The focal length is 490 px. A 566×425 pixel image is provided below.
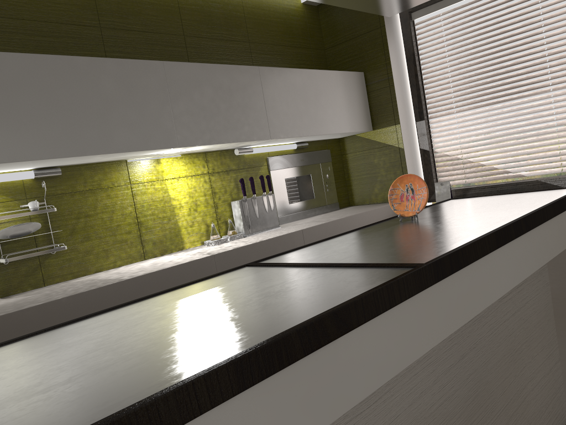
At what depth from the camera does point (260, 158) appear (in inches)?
129

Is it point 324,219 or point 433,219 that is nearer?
point 433,219

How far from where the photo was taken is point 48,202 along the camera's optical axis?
2.31 m

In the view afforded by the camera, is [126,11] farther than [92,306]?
Yes

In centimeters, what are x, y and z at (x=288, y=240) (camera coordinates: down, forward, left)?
(16, 275, -3)

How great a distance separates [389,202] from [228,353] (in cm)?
146

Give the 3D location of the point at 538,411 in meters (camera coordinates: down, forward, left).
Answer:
(0.86, 2.13, -1.11)

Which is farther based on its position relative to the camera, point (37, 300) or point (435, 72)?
point (435, 72)

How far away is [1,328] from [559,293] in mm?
2376

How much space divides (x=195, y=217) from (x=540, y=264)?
6.06ft

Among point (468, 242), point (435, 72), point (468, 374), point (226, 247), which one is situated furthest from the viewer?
point (435, 72)

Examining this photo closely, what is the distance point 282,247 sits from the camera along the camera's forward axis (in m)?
2.72

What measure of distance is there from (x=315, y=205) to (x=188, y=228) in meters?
1.11

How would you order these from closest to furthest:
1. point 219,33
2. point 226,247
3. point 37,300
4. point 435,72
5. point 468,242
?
point 468,242
point 37,300
point 226,247
point 219,33
point 435,72

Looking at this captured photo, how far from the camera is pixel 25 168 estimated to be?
2.19m

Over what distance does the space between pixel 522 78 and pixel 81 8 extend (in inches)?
102

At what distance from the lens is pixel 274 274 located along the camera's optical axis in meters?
1.39

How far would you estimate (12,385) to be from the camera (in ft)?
2.66

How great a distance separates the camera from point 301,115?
310cm

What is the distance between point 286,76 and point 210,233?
107 centimetres

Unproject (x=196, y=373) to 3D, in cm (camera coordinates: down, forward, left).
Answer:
(23, 71, 13)

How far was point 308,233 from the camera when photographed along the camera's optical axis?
2.88m

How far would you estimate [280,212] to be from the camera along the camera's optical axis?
335cm
